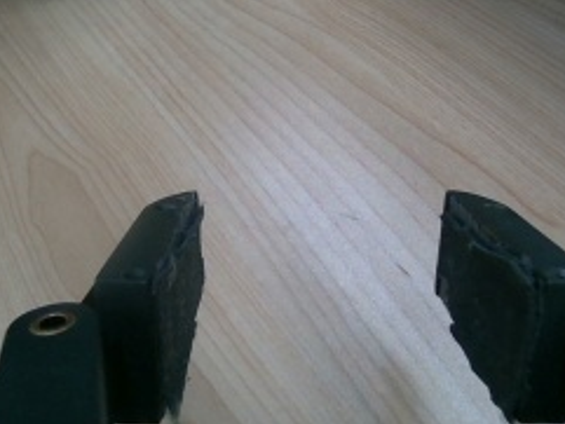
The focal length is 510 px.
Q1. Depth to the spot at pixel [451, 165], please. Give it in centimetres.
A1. 17.9 cm

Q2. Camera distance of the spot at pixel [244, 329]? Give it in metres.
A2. 0.160 m

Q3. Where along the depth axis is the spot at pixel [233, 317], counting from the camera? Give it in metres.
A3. 0.163 m

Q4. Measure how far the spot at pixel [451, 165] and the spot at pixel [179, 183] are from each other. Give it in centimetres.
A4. 9.8 cm

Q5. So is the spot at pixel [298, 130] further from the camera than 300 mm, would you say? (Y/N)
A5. N

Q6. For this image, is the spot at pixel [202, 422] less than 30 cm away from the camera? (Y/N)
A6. Y

